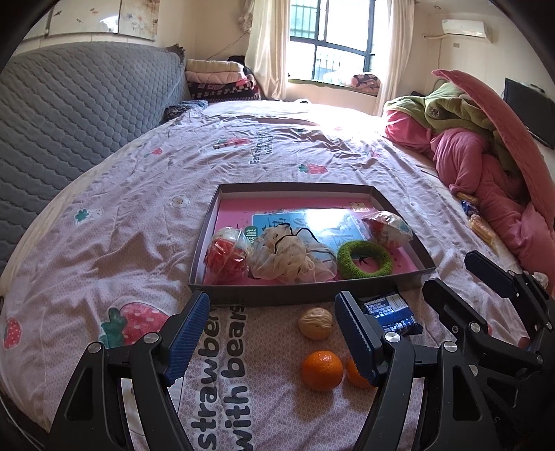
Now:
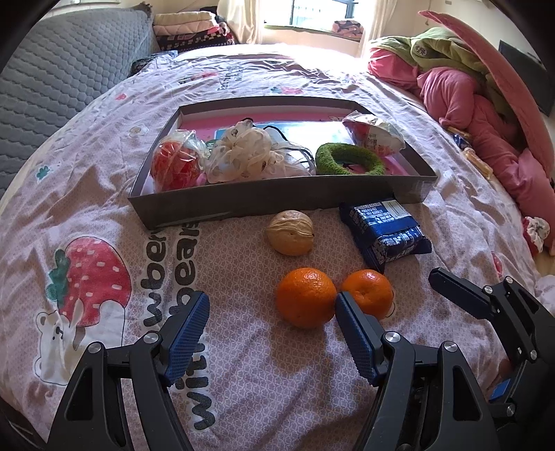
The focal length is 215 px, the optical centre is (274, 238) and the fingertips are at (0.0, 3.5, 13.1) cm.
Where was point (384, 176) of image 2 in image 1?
[390, 276]
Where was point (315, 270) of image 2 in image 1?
[329, 353]
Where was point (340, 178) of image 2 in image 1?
[356, 281]
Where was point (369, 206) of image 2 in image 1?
[376, 302]
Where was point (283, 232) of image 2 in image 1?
[311, 325]
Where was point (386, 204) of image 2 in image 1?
[389, 299]
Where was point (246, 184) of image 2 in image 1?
[285, 286]
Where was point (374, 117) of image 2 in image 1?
[388, 213]
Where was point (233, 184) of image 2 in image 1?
[275, 286]
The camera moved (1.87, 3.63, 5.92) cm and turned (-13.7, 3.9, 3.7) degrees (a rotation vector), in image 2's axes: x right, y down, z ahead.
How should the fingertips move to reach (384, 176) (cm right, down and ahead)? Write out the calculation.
In image 1: (390, 276)
Lens distortion: too large to triangulate
Depth by eye ≈ 16.6 cm
Right of the camera ≈ 9.7 cm
Down from the camera ≈ -5.5 cm
Offset = (right, down, depth) − fingertips = (9.7, -5.5, 16.6) − (0.0, 3.5, 13.1) = (9.7, -9.0, 3.5) cm
Is that point where the fingertips would close? no
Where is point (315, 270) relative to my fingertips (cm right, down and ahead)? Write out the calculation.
In image 1: (329, 353)
Lens distortion: too large to triangulate
Depth by eye ≈ 13.3 cm
Right of the camera = (x − centre x) × depth ÷ focal length = (315 − 274) × 13.3 ÷ 215 = 2.5 cm
Down from the camera = (y − centre y) × depth ÷ focal length = (270 − 238) × 13.3 ÷ 215 = 2.0 cm
Offset = (right, down, depth) − fingertips = (2.5, 2.0, 13.3) − (0.0, 3.5, 13.1) = (2.5, -1.5, 0.2) cm
Is that point where the fingertips would close? maybe
